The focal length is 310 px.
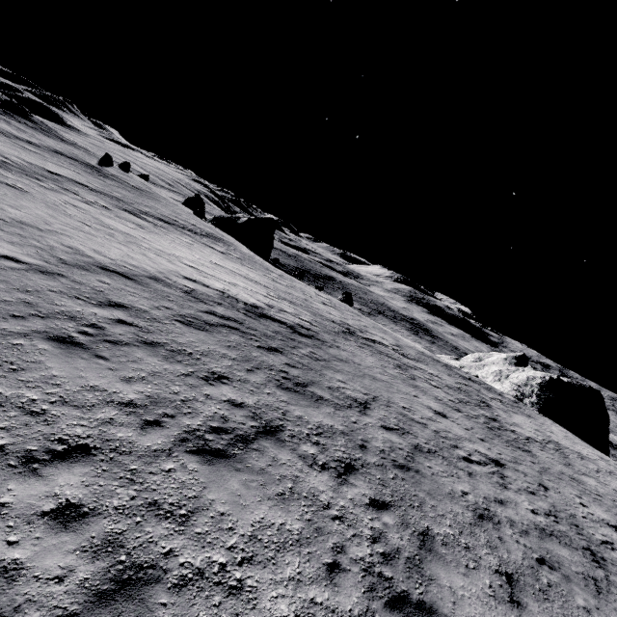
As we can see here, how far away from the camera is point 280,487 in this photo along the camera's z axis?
20.0 feet

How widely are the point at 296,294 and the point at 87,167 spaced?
28.8 meters

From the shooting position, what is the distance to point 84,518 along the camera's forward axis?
402cm

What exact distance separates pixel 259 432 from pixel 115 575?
3.86 metres

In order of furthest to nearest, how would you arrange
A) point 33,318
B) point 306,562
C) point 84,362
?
1. point 33,318
2. point 84,362
3. point 306,562

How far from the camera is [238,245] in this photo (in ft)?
133

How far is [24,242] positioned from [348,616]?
1360 centimetres

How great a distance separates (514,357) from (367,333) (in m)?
30.4

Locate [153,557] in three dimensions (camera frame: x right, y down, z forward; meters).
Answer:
(-2.00, 3.23, 3.99)

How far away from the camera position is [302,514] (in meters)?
5.76

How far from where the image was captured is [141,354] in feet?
25.9

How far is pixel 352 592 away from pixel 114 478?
4.10 meters

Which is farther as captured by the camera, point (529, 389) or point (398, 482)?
point (529, 389)

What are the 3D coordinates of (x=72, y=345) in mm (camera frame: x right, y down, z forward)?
(-5295, 834, 6930)

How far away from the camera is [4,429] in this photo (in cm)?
455

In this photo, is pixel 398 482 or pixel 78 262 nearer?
pixel 398 482

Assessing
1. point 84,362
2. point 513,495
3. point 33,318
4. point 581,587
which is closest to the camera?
point 84,362

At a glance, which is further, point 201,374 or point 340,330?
point 340,330

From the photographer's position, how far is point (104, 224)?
17422 mm

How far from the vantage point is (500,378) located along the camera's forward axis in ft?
126

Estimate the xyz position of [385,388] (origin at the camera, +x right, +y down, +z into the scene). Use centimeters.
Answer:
(372, 387, 1499)

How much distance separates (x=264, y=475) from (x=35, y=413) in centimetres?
410

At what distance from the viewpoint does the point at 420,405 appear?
49.9ft
